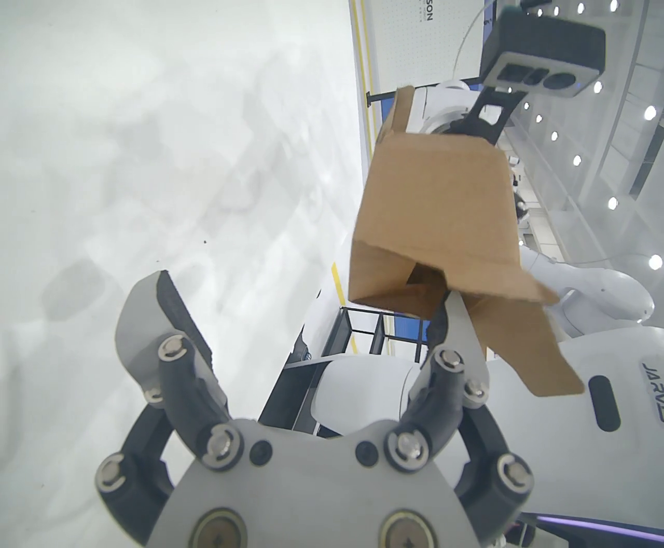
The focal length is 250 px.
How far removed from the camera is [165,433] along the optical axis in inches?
3.11

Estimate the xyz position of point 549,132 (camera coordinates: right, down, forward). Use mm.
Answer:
(4847, -3053, 4783)

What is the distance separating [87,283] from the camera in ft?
0.447

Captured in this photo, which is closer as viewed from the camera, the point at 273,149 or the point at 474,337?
the point at 474,337

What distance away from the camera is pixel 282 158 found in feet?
1.015

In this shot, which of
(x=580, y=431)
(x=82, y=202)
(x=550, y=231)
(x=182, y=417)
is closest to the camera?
(x=182, y=417)

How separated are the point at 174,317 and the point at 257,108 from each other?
0.831ft

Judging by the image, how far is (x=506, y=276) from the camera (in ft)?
0.365

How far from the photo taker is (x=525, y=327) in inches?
4.54

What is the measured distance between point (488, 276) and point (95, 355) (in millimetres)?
220

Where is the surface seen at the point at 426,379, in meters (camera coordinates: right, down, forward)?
(0.035, 0.033, 0.080)

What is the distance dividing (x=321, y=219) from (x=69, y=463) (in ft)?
1.352

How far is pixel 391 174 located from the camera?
0.484 ft

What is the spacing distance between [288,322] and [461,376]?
0.316 metres

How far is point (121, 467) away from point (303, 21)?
0.471 meters

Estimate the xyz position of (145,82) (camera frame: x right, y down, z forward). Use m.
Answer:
(-0.112, -0.128, 0.152)

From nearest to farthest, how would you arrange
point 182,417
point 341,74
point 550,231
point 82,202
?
point 182,417, point 82,202, point 341,74, point 550,231

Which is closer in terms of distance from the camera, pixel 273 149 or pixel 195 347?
pixel 195 347

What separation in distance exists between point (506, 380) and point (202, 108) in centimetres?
50.8

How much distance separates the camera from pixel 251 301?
0.284 meters

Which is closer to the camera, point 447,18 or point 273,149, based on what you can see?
point 273,149

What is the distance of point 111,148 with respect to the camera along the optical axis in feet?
0.459

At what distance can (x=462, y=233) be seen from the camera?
12.4cm
